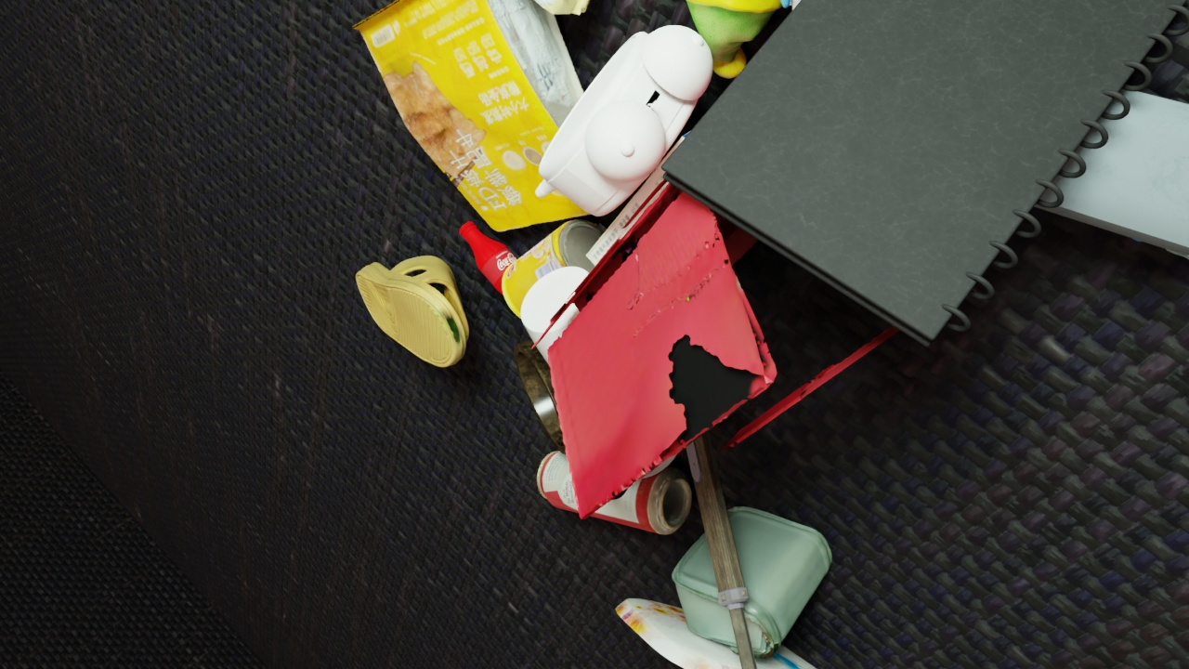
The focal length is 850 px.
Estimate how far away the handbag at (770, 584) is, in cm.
77.5
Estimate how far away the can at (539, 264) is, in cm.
78.3
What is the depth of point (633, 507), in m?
0.856
